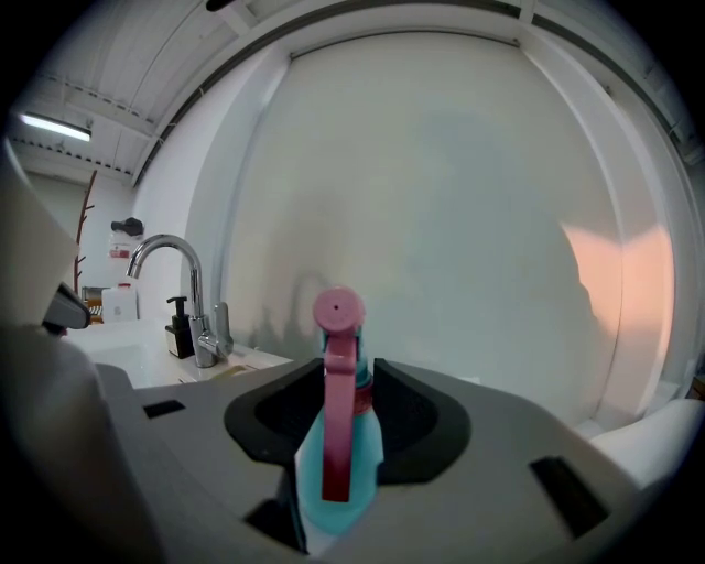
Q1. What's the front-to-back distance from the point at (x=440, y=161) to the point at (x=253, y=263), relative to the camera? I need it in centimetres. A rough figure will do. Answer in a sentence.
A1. The extra depth of the point at (x=253, y=263) over the point at (x=440, y=161) is 12 cm.

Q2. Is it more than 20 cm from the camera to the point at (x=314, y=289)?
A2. Yes

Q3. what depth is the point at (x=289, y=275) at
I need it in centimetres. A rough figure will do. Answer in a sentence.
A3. The distance from the camera to the point at (x=289, y=275) comes out to 44 cm.

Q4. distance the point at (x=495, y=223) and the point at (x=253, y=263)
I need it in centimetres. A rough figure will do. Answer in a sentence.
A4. The estimated distance from the point at (x=253, y=263) to the point at (x=495, y=223) is 68 cm.

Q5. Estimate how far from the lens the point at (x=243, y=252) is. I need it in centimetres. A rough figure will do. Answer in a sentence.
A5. Measured from the camera, the point at (x=243, y=252) is 49 cm away.

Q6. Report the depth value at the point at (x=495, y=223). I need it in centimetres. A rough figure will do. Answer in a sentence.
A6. The picture puts the point at (x=495, y=223) at a depth of 32 cm.

